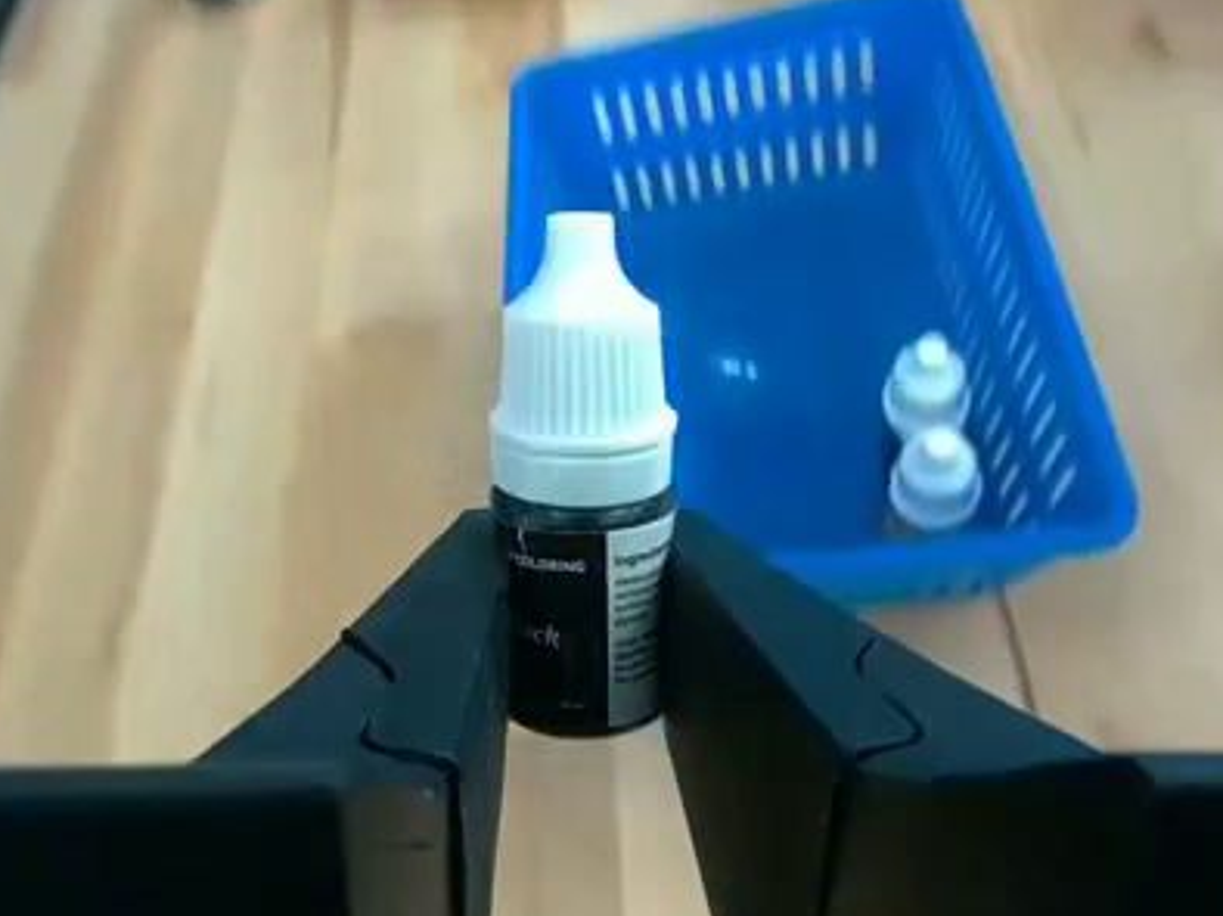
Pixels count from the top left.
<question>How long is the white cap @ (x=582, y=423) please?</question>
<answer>approx. 0.026m</answer>
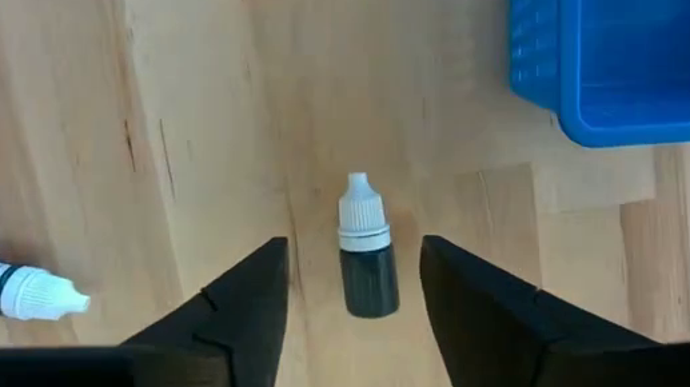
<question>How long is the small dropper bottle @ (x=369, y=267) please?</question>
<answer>approx. 0.048m</answer>
